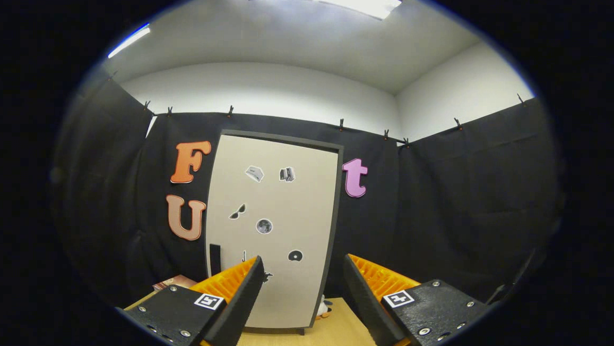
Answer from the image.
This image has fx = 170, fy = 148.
By my estimate, the tall beige shoe cabinet door at (x=274, y=227) is three hundred sixty-six millimetres from the camera.
Ranking point (x=433, y=105) and point (x=234, y=181) by depth, the farther comes out as point (x=433, y=105).
The distance between the lens and point (x=181, y=275) is six hundred seventy-nine millimetres.
The depth of point (x=330, y=173) is four hundred fifteen millimetres.
In this image, the depth of point (x=441, y=203) is roughly seven hundred forty-three millimetres.
Between point (x=219, y=117) and point (x=431, y=236), the object deeper in the scene is point (x=219, y=117).
